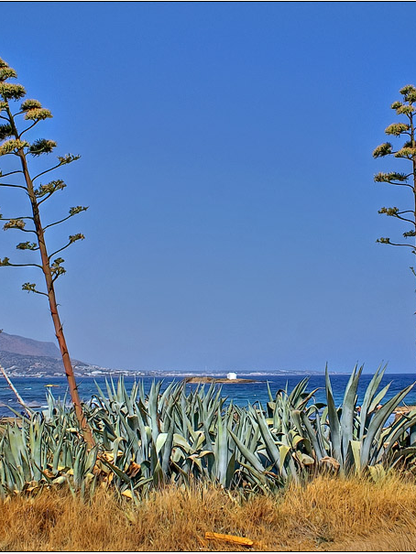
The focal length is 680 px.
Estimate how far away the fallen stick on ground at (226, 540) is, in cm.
535.9
